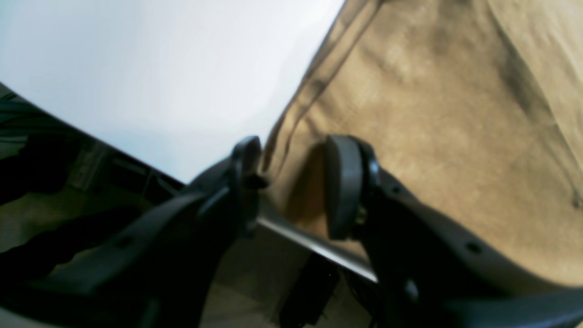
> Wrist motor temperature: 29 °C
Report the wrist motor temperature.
29 °C
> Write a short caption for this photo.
Dark gripper fingers reach the edge of a tan cloth on a white surface.
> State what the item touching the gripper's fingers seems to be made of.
It seems to be made of soft woven fabric.
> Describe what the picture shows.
A close-up, tilted view shows two blurry dark gripper fingers at a creased brownish cloth lying near the edge of a smooth white surface, with a dim area beyond the edge.
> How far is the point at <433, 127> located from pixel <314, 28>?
roughly 3.0 inches
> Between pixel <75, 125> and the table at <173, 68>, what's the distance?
roughly 2.0 inches
